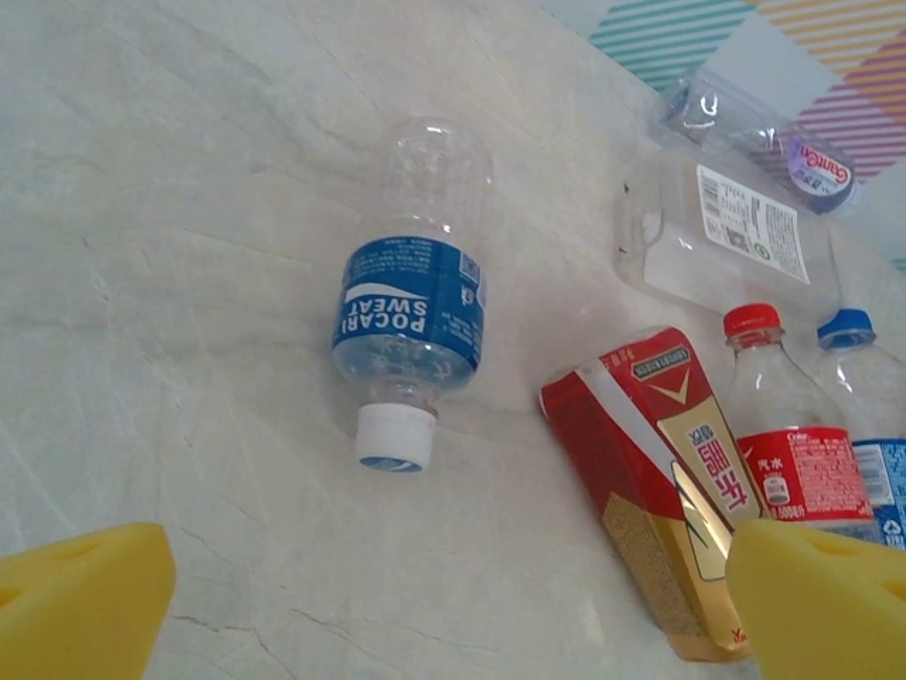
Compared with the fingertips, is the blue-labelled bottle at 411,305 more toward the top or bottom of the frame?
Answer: top
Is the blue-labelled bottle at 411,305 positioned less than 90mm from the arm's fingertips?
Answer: nope
